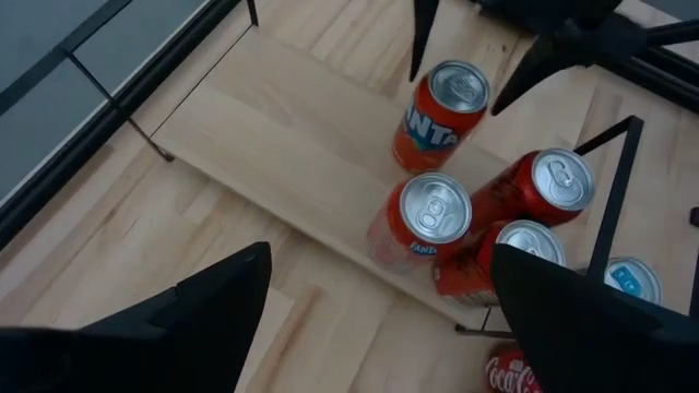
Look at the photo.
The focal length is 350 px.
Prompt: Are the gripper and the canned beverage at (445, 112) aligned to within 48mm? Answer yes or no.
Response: No.

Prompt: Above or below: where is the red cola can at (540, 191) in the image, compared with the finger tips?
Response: Above.

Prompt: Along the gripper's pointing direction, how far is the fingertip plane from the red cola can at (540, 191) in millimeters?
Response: 166mm.

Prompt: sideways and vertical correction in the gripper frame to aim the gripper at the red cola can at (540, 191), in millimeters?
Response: Right 137mm, down 33mm.

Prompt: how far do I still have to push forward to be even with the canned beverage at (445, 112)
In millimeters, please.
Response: 208mm.

